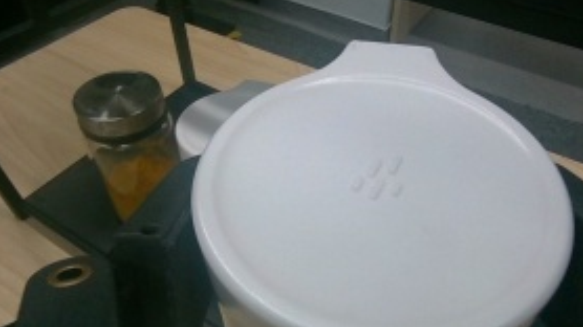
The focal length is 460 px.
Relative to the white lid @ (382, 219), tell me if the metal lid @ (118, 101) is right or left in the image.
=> left
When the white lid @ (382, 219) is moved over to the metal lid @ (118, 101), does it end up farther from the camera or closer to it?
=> farther
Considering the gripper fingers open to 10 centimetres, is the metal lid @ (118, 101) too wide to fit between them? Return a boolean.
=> False
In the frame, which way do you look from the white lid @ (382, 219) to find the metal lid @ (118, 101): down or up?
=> up
